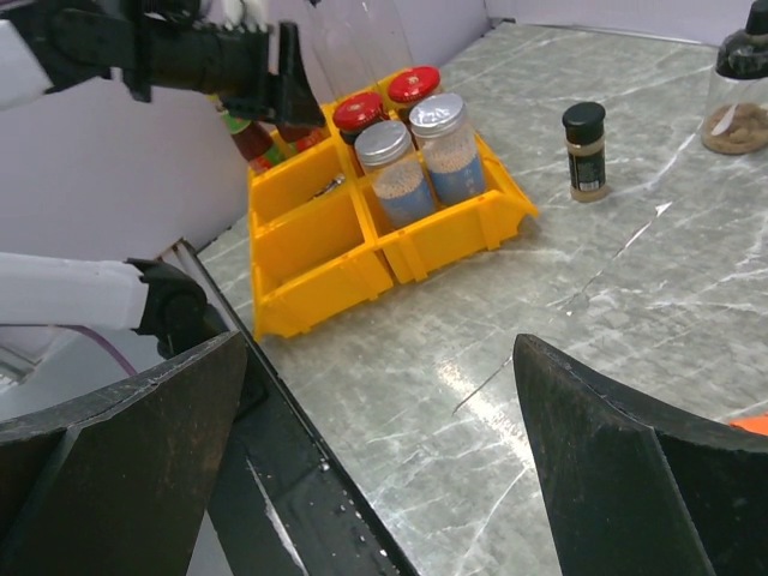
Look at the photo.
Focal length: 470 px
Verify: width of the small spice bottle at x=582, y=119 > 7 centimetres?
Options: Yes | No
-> No
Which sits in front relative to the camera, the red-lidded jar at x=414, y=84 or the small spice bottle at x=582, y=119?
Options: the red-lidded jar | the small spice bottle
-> the small spice bottle
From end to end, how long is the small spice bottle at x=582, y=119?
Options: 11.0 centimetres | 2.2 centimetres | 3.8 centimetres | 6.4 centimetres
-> 11.0 centimetres
